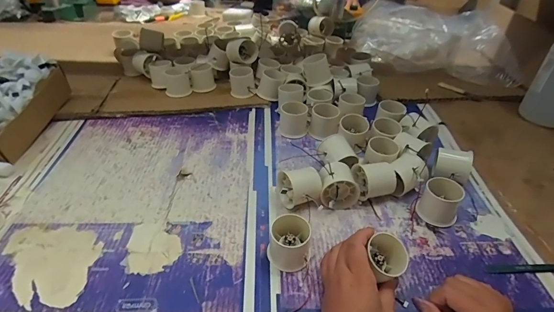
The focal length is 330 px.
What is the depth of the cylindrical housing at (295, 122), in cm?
63.1
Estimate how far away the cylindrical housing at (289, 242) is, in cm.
42.7
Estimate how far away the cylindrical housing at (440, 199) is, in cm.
48.7
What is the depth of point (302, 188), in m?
0.474
